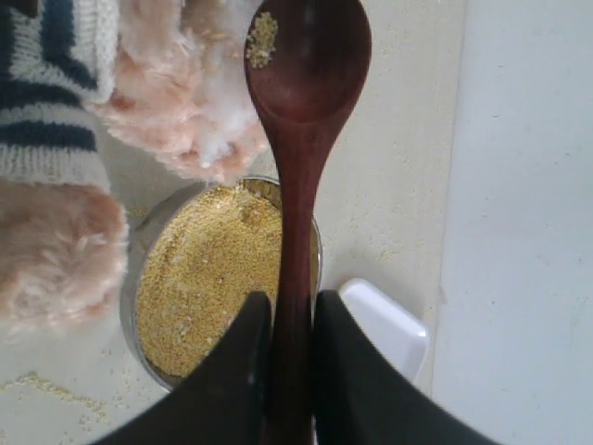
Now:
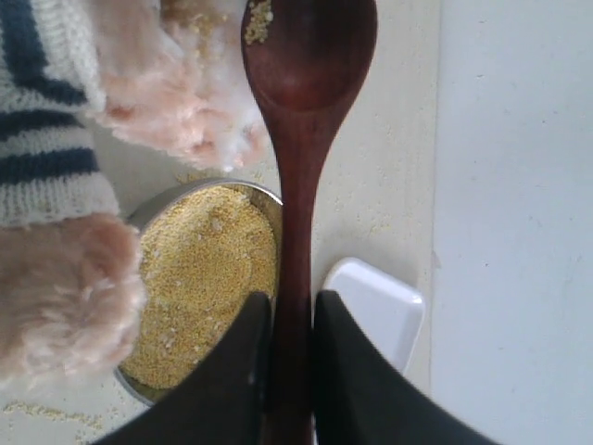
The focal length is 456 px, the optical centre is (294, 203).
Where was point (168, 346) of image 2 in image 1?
[183, 333]
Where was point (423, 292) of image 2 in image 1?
[428, 326]
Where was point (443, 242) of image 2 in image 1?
[451, 277]
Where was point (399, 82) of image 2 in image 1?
[418, 115]
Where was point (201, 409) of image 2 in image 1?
on the gripper
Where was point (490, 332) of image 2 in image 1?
[494, 372]
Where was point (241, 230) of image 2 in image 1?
[262, 229]
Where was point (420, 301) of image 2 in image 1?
[424, 335]
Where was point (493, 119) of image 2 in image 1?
[506, 158]
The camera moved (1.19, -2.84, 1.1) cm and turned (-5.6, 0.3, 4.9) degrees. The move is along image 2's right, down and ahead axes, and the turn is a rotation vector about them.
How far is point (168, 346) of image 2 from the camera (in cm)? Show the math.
Same point in image 1: (183, 333)
Lens distortion: small
With the camera's turn undone = (183, 333) rotated by (5.6, -0.3, -4.9) degrees = (192, 295)
Parallax in y = 295 - 346 = -51 px
Pixels from centre = 295 - 203 = 92 px
Depth = (focal length · move down - pixels from centre · move ahead) / parallax = (456 · (-2.84) - 92 · 1.1) / (-51) = (-1295.04 - 101.2) / (-51) = -1396.24 / (-51) = 27.4 cm
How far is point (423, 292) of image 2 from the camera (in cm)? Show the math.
Same point in image 1: (428, 326)
Lens distortion: small
With the camera's turn undone = (428, 326) rotated by (5.6, -0.3, -4.9) degrees = (431, 268)
Parallax in y = 268 - 292 = -24 px
Pixels from centre = 268 - 203 = 65 px
Depth = (focal length · move down - pixels from centre · move ahead) / parallax = (456 · (-2.84) - 65 · 1.1) / (-24) = (-1295.04 - 71.5) / (-24) = -1366.54 / (-24) = 56.9 cm
